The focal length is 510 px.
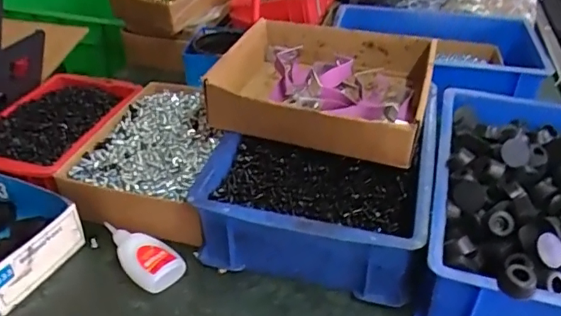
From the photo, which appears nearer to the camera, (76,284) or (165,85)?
(76,284)

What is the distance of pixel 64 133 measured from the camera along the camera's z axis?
565 mm

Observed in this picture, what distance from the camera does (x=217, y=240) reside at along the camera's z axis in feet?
1.493

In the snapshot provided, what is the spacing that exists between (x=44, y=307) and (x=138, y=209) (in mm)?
118

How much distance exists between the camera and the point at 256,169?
526 millimetres

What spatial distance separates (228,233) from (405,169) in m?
0.186

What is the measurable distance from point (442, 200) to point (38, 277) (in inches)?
14.43

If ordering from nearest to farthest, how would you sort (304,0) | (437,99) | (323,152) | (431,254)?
1. (431,254)
2. (323,152)
3. (437,99)
4. (304,0)

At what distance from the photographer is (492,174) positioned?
1.438 feet

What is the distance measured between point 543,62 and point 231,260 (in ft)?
1.592

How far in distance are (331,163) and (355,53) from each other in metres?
0.159

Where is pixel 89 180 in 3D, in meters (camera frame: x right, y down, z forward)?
(-0.194, 0.023, 0.513)

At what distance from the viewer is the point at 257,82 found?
616 millimetres

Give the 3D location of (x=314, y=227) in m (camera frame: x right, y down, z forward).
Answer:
(0.028, 0.056, 0.410)

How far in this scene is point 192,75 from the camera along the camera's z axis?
67.8cm

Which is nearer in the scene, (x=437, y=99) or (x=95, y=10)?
(x=437, y=99)

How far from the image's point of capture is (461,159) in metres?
0.461

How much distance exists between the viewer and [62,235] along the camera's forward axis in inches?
18.57

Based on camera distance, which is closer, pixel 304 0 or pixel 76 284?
pixel 76 284

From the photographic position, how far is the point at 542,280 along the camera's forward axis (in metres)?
0.366

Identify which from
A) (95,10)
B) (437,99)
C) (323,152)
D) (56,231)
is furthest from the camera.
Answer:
(95,10)

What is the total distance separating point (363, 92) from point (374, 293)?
229 millimetres

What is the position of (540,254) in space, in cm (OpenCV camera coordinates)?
(19.2, 7.1, 37.4)
